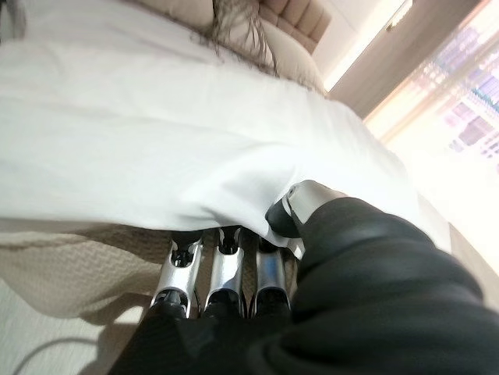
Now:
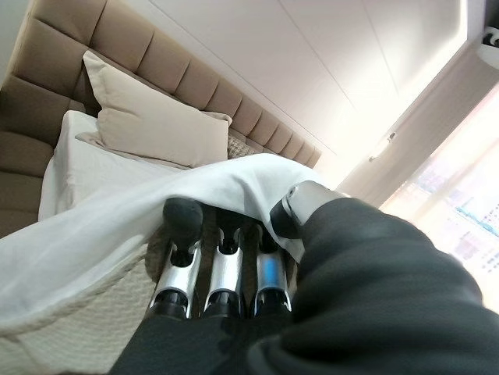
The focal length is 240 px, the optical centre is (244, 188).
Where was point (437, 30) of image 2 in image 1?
out of view
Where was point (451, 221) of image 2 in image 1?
[463, 105]
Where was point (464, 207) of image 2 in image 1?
[481, 88]
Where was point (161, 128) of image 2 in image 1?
out of view
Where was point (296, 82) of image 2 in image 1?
out of view
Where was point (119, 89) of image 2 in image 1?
out of view
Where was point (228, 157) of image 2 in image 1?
[215, 8]
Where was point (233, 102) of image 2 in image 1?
out of view
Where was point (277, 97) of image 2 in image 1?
out of view
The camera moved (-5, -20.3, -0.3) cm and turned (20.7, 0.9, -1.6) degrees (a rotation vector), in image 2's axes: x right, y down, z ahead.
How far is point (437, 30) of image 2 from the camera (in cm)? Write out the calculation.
In image 1: out of view, so can't triangulate
Depth by eye ≈ 202.0 cm
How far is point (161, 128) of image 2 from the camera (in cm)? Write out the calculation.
In image 1: out of view, so can't triangulate
Depth by eye ≈ 100.4 cm
